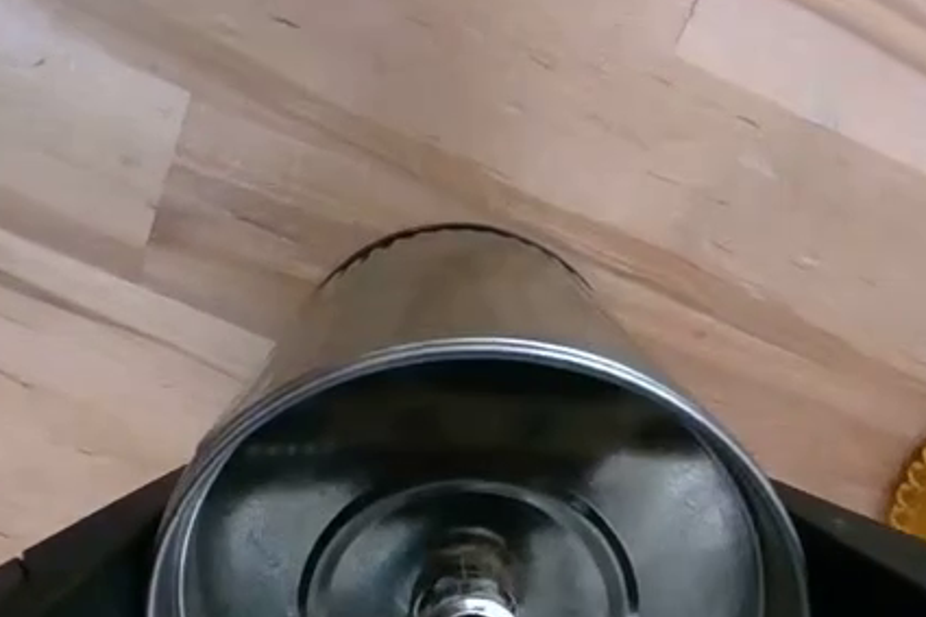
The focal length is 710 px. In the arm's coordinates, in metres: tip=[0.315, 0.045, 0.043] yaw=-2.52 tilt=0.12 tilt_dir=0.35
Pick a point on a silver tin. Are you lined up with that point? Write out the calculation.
Silver tin: pixel (478, 565)
Going straight down, the gripper lands at: (470, 490)
Offset right in the picture ≈ 0.001 m
Offset up in the picture ≈ 0.010 m (measured in the arm's xy plane; from this camera angle, the point appears below the landing spot)
Picture right, in the arm's axes = (cos(yaw), sin(yaw)) = (cos(-2.52), sin(-2.52)) = (-0.813, -0.582)
Picture up, in the arm's axes = (-sin(yaw), cos(yaw)) = (0.582, -0.813)
Move = offset right * picture right + offset up * picture up = 0.001 * (-0.813, -0.582) + 0.010 * (0.582, -0.813) = (0.005, -0.009) m
Target = tip + move = (0.315, 0.045) + (0.005, -0.009) = (0.320, 0.036) m
Distance to move = sqrt(0.005^2 + (-0.009)^2) = 0.010 m
Lined up (within 0.02 m)? 0.010 < 0.02, so yes
